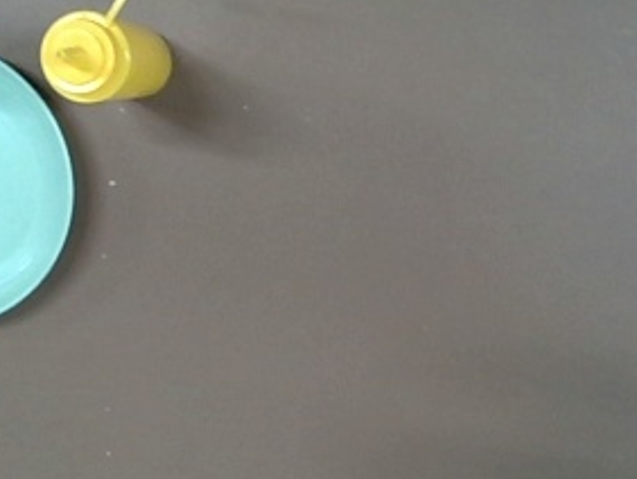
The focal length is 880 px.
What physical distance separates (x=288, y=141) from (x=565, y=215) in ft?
0.643

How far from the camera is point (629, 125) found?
597 millimetres

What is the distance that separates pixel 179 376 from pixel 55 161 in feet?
0.575

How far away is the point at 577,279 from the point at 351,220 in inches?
6.34

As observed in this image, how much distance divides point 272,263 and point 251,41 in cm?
15.2

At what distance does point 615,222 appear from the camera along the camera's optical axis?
0.608 m

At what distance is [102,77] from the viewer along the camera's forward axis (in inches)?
17.32

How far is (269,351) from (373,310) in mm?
79

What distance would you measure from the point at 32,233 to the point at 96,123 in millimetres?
89

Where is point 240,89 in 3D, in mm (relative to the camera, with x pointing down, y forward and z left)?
(-102, 590, 53)

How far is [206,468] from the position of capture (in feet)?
2.089

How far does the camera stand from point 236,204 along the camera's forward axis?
60.3 centimetres

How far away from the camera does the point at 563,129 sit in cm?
59.7

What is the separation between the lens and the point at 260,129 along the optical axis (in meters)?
0.594

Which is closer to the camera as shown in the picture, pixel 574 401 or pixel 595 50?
pixel 595 50

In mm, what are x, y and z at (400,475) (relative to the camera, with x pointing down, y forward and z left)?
(171, 638, -59)

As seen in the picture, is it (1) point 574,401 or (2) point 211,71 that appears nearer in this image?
(2) point 211,71

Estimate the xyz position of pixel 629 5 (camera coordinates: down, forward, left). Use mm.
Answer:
(-153, 584, -203)

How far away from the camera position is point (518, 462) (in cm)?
63.7

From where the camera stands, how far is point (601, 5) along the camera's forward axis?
0.584 meters
